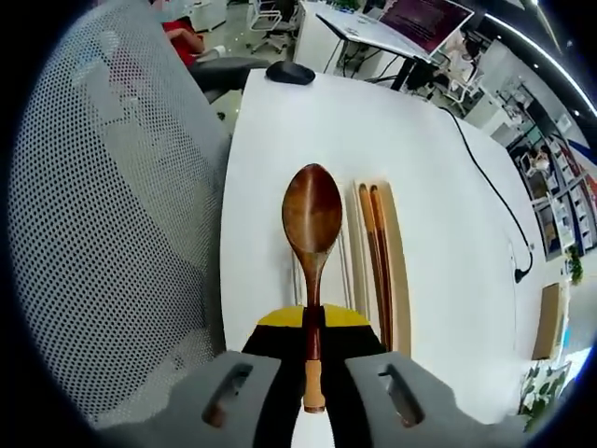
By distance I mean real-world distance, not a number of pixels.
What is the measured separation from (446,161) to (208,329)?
1.631ft

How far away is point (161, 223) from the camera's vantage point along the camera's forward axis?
0.432 ft

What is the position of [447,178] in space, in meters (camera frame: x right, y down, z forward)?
(0.270, -0.078, 0.310)

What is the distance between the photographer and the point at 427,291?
21.3 centimetres

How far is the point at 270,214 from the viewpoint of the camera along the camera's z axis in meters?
0.216

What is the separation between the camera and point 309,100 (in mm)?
313

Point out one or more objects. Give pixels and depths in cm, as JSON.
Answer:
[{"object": "cutlery case", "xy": [396, 271], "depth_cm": 20.5}, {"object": "white desk", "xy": [438, 168], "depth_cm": 31.5}]

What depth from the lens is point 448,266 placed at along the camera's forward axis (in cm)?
23.4

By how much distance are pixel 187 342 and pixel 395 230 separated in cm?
25.2

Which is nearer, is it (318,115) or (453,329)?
(453,329)

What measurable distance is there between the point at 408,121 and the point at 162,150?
1.445ft

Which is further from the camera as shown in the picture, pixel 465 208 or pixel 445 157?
pixel 445 157

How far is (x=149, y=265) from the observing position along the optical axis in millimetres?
112

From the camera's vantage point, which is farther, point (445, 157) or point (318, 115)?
point (445, 157)

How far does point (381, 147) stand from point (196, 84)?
28.8 cm

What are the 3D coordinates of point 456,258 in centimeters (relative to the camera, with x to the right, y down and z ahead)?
(23.4, 6.2, 24.3)

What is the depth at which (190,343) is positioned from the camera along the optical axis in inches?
5.30

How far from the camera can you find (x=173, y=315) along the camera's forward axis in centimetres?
12.6
